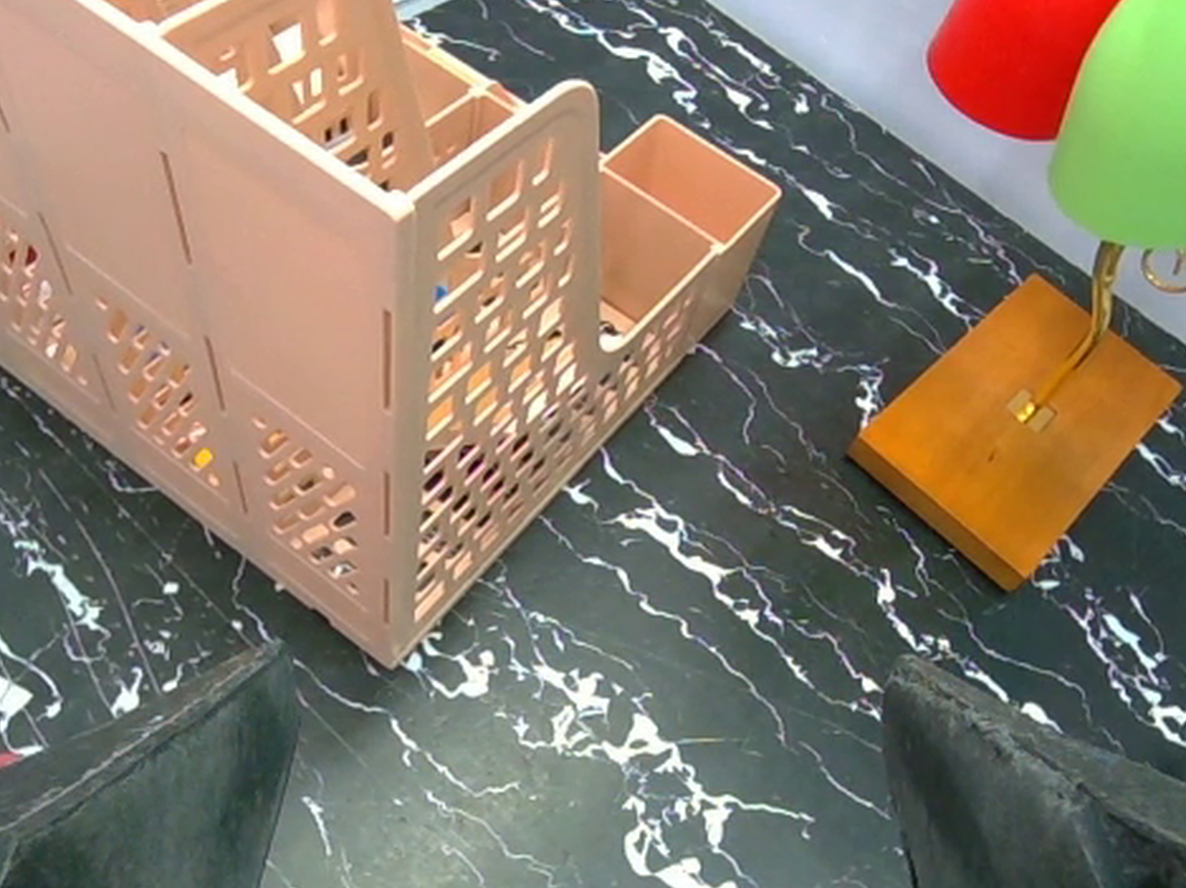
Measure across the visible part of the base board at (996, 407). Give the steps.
Physical span ≈ 11.5 cm
Endpoints: (939, 361), (1096, 489)
Span in the image = √((1096 - 939)² + (489 - 361)²) = 203 px
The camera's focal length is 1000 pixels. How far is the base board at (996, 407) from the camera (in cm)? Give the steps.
Depth = focal length · physical span / span in the image = 1000 · 11.5 / 203 = 56.7 cm
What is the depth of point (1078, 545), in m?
0.57
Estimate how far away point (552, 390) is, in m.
0.41
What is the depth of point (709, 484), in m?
0.54
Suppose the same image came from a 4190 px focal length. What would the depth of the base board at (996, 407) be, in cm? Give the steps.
Depth = focal length · physical span / span in the image = 4190 · 11.5 / 203 = 237.4 cm
